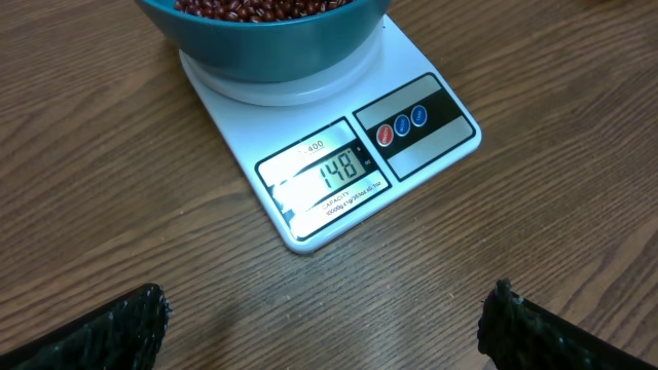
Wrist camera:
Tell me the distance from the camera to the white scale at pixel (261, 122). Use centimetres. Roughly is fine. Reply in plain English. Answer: The camera is 21 cm from the white scale at pixel (261, 122).
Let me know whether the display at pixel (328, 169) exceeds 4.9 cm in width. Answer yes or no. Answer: No.
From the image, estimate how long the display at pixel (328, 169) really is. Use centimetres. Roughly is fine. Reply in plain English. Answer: Estimated 6 cm.
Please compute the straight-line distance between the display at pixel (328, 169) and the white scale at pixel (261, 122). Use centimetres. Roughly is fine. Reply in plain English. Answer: About 5 cm apart.
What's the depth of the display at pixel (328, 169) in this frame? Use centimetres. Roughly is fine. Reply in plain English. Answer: 21 cm.
